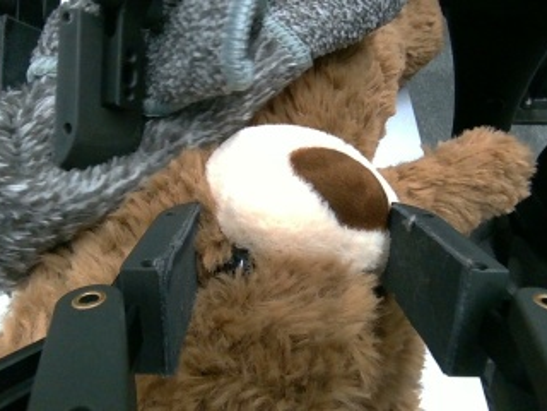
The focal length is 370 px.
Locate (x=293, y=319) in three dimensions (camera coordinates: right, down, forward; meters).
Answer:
(0.005, 0.029, 0.095)

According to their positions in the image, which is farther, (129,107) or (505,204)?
(505,204)

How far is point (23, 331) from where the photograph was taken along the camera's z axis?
81 millimetres

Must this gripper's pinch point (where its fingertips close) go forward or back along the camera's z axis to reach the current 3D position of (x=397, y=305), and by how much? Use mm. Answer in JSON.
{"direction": "back", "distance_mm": 20}

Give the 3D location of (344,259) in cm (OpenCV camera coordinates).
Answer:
(1.7, 1.3, 9.2)

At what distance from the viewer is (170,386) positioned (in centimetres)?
8.2

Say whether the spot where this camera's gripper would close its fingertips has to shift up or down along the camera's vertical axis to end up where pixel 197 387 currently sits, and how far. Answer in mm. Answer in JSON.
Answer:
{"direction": "down", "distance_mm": 38}

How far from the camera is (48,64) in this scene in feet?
0.313

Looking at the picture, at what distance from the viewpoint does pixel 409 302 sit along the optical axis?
85 mm

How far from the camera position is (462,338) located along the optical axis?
0.071 meters

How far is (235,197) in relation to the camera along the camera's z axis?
0.101m

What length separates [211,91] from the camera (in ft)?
0.323

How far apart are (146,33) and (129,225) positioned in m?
0.053

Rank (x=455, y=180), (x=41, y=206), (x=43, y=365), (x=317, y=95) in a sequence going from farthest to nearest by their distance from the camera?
(x=317, y=95), (x=455, y=180), (x=41, y=206), (x=43, y=365)

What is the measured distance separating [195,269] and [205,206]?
0.069 ft

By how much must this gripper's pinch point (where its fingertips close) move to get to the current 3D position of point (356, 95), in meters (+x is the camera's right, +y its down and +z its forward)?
(0.027, -0.052, 0.036)

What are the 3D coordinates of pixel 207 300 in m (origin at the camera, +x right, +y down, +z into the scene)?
(-0.016, 0.023, 0.090)

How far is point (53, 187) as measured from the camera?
0.298 ft

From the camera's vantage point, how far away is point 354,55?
0.149m

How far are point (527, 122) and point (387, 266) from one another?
125.5cm

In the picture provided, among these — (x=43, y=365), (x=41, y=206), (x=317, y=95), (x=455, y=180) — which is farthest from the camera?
(x=317, y=95)

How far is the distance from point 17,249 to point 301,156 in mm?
79

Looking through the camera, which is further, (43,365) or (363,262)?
(363,262)

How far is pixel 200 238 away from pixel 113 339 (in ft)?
0.135

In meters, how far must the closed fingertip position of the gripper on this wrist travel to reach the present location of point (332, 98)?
0.060

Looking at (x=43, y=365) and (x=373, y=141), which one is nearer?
(x=43, y=365)

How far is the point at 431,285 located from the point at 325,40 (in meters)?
0.080
